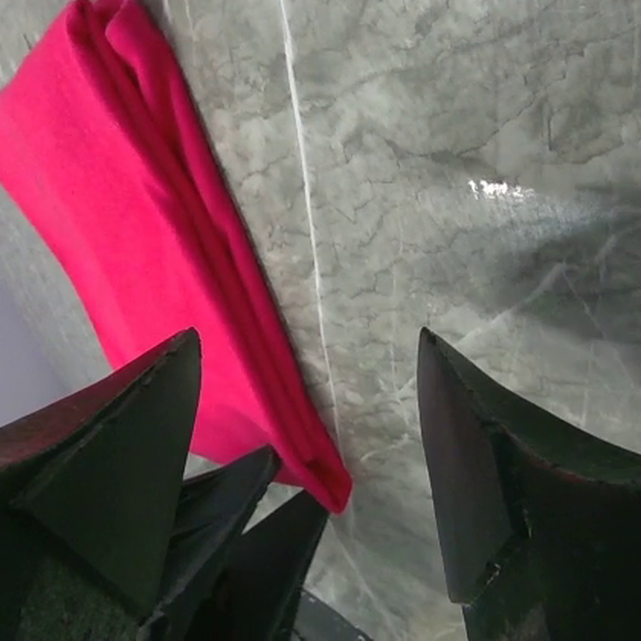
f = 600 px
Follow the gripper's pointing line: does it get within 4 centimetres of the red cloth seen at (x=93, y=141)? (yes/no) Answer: no
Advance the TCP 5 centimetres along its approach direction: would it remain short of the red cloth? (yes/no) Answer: yes
